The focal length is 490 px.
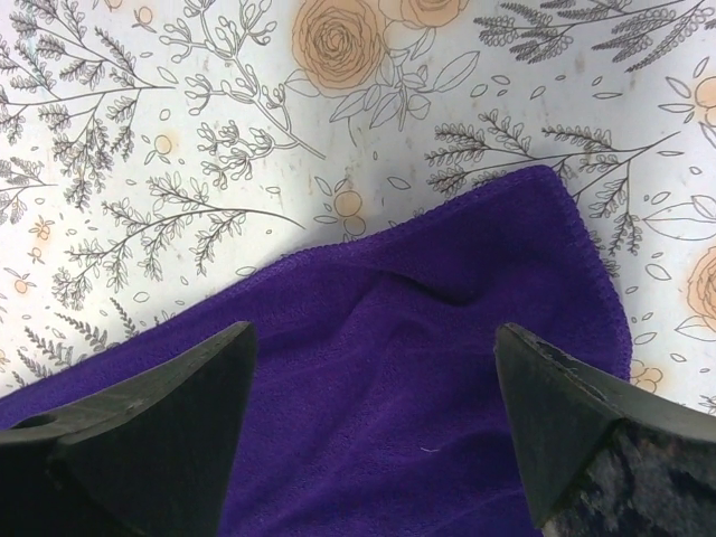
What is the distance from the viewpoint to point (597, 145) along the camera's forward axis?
17.5cm

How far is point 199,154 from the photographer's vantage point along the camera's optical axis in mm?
226

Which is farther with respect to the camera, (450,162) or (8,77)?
(8,77)

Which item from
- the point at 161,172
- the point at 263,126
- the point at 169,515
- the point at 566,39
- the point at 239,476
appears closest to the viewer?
the point at 169,515

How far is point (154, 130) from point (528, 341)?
0.19 meters

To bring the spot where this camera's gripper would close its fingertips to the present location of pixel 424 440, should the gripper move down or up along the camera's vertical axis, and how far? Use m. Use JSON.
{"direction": "down", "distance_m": 0.061}

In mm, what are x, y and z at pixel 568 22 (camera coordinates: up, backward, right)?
(86, -167, 74)

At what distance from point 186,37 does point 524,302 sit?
182 mm

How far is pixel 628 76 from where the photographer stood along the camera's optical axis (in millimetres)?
166

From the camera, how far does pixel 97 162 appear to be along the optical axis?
0.24m

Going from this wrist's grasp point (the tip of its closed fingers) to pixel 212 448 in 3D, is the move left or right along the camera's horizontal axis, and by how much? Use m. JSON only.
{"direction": "left", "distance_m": 0.038}

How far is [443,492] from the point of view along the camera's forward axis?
0.729ft

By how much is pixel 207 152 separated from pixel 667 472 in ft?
0.69

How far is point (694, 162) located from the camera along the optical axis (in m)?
0.17

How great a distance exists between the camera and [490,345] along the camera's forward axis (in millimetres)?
203

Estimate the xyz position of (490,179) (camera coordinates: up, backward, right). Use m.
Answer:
(0.035, -0.189, 0.052)

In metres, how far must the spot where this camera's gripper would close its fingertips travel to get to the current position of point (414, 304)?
0.06

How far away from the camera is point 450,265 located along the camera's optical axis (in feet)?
0.66

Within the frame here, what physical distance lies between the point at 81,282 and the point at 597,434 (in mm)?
271

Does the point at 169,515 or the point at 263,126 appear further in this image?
the point at 263,126

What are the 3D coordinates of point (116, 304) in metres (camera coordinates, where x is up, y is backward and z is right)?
(-0.020, -0.266, -0.130)

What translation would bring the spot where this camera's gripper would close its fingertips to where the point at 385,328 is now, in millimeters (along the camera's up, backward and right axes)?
(-7, -66, 7)

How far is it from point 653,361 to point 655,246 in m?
0.05

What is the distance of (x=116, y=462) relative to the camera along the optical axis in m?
0.07

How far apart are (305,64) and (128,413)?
6.33 inches

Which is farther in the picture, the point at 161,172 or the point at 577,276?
the point at 161,172

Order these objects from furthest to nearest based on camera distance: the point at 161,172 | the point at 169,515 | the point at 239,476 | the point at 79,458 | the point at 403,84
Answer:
the point at 239,476
the point at 161,172
the point at 403,84
the point at 169,515
the point at 79,458
